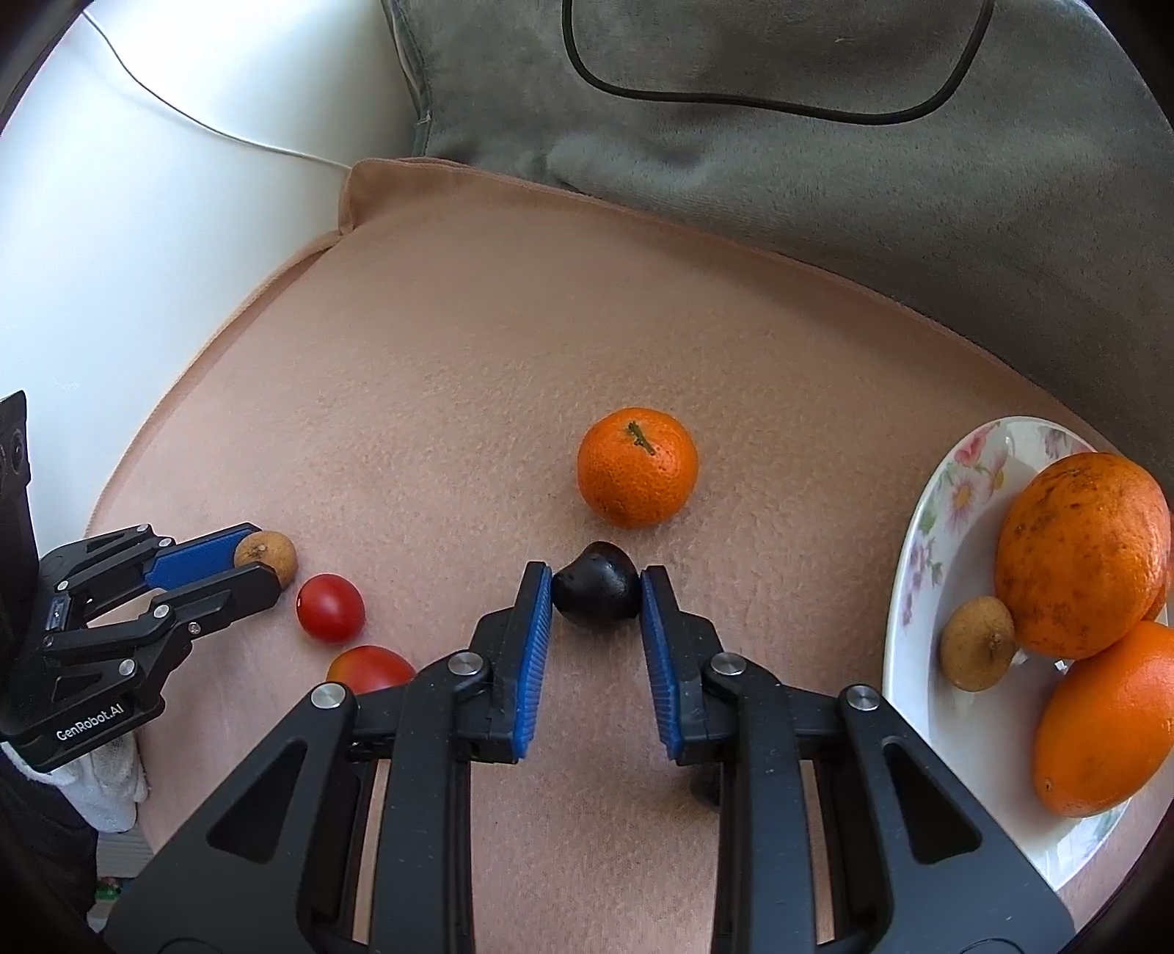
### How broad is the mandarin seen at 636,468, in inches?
1.4 inches wide.

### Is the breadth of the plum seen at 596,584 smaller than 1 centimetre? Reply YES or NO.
NO

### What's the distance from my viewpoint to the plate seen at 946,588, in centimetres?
It's 10.1 centimetres away.

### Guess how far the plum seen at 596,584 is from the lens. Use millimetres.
About 114 millimetres from the camera.

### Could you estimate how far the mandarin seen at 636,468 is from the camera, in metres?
Approximately 0.124 metres.

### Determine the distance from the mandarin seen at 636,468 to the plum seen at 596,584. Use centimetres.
Straight line: 3.4 centimetres.

